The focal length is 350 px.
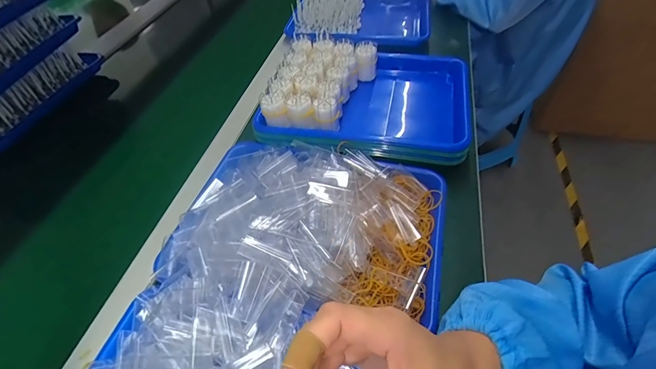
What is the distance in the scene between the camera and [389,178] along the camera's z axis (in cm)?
48.7

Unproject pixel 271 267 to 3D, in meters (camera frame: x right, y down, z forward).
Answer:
(-0.058, 0.084, 0.357)

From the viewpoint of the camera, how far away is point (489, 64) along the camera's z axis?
1.050 metres

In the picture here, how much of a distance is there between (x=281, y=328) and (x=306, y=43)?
50.2cm

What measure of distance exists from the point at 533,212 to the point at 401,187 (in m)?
1.385

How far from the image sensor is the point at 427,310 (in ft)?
1.240

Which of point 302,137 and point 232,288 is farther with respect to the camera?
point 302,137

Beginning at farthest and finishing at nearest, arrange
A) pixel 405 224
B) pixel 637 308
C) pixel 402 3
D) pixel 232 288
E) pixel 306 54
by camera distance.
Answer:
1. pixel 402 3
2. pixel 306 54
3. pixel 405 224
4. pixel 232 288
5. pixel 637 308

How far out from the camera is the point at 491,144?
4.755 ft

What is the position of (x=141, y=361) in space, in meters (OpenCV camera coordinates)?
(-0.169, 0.161, 0.317)

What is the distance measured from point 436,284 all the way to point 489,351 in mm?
142

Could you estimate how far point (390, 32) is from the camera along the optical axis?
1056mm

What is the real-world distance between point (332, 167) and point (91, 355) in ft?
1.163

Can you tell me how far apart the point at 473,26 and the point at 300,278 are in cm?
84.0

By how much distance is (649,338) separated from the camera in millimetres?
210

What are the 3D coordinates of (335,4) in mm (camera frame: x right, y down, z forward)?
(17, -438, 852)

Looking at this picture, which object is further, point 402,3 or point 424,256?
point 402,3

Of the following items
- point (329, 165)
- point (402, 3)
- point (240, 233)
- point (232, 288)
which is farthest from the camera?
point (402, 3)

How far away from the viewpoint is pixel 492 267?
5.326 ft

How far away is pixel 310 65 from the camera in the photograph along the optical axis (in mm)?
585

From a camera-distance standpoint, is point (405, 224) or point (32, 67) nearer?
point (405, 224)

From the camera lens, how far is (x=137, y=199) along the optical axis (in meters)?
0.717

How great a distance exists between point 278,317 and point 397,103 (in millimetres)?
426
